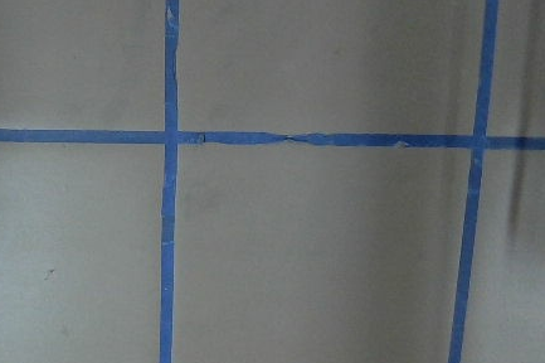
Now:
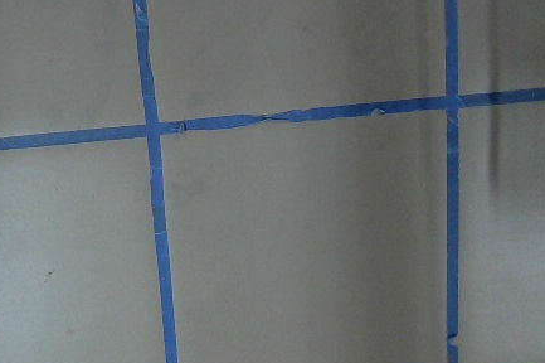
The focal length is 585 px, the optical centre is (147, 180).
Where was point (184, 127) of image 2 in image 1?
[203, 139]
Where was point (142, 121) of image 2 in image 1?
[162, 128]
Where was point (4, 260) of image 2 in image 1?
[6, 253]
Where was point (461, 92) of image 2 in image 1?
[488, 133]
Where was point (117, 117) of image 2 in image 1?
[137, 121]
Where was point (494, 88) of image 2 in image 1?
[522, 133]
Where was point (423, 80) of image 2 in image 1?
[452, 117]
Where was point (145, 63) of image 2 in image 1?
[171, 70]
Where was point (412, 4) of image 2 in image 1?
[449, 38]
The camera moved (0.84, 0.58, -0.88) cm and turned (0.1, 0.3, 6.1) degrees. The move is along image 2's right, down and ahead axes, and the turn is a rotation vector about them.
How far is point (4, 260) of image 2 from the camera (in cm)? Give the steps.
Match in image 1: (6, 253)
Lens distortion: small
Without the rotation = (6, 253) rotated by (-0.1, -0.3, -6.1) degrees = (11, 269)
Disparity in y = 269 − 260 = 9 px, too small to triangulate
Depth ≈ 47.8 cm
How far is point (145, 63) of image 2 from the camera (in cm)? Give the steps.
Match in image 1: (171, 70)
Lens distortion: small
Without the rotation = (171, 70) rotated by (-0.1, -0.3, -6.1) degrees = (156, 69)
Disparity in x = 156 − 145 = 11 px
Pixels from centre = 156 − 147 = 9 px
Depth = (focal length × move right − pixels from centre × move ahead) / disparity = (585 × 0.84 − 9 × (-0.88)) / 11 = (491.4 − (-7.92)) / 11 = 499.32 / 11 = 45.4 cm
